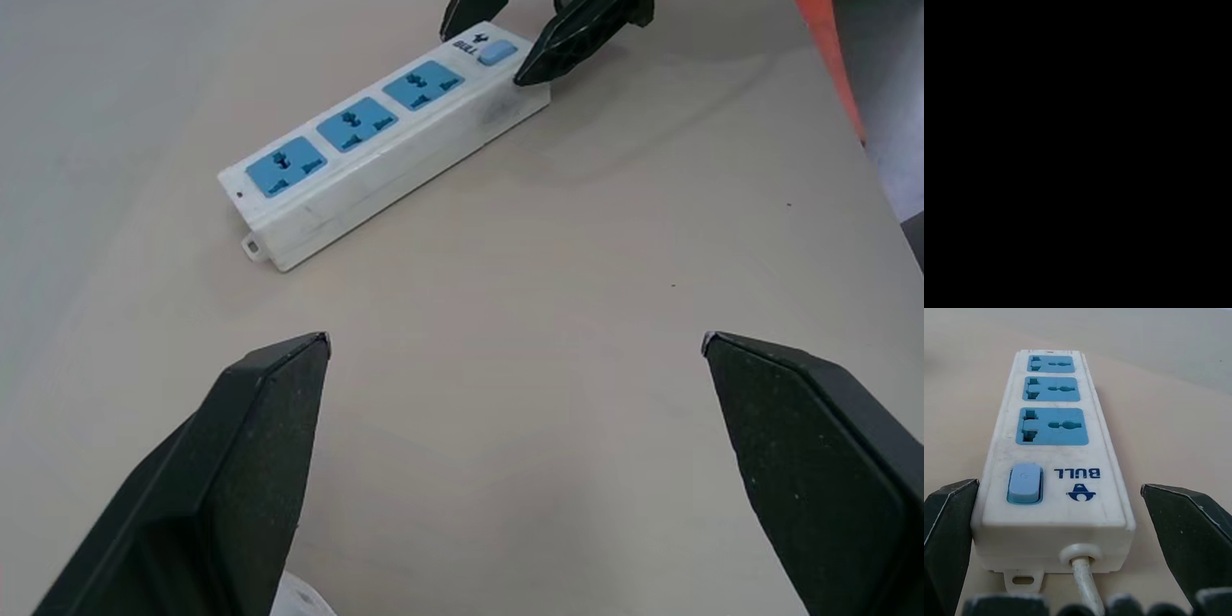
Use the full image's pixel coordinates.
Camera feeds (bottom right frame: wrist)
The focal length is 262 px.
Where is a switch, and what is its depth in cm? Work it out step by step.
Pixel: (1025, 483)
Edges: (1009, 482), (1041, 484)
Span in pixels = sqrt((1041 - 1009)**2 + (484 - 482)**2) = 32 px
True span ~ 1.2 cm
Depth = focal length * true span / span in pixels = 262 * 1.2 / 32 = 9.8 cm
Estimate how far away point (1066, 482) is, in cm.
9.6
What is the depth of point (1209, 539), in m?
0.065
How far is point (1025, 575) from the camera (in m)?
0.101
